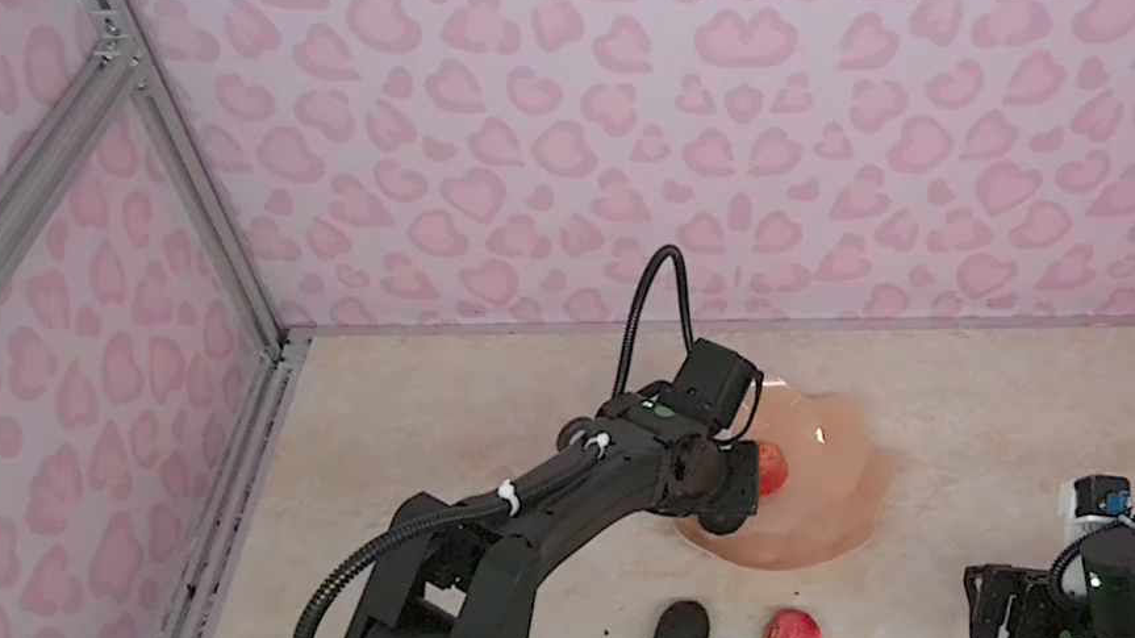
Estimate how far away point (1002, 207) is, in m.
1.140
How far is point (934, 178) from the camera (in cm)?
110.8
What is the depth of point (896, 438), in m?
1.128
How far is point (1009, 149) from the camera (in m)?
1.082
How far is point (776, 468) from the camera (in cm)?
104.3
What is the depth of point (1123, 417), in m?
1.150
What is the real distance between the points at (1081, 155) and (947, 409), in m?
0.317
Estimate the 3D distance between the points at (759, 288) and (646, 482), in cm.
57.7
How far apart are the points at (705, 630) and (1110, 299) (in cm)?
69.6
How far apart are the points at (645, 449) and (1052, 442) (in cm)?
60.8
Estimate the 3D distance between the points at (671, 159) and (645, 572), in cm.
45.2
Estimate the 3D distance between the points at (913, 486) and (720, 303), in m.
0.344
